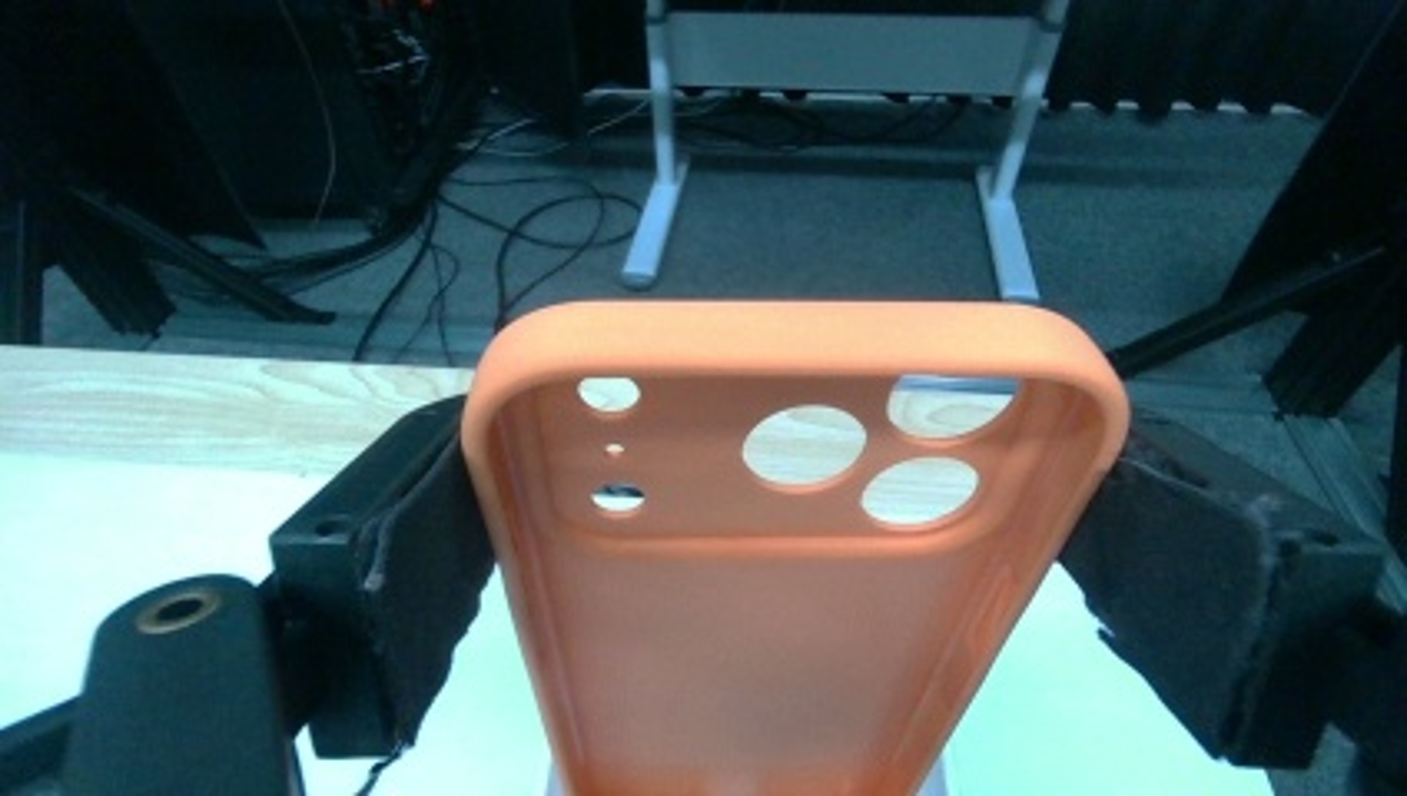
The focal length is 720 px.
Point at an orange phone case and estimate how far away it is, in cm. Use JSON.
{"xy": [764, 615], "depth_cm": 10.1}
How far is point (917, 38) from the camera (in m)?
1.419
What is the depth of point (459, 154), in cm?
187.0
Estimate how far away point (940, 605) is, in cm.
10.0
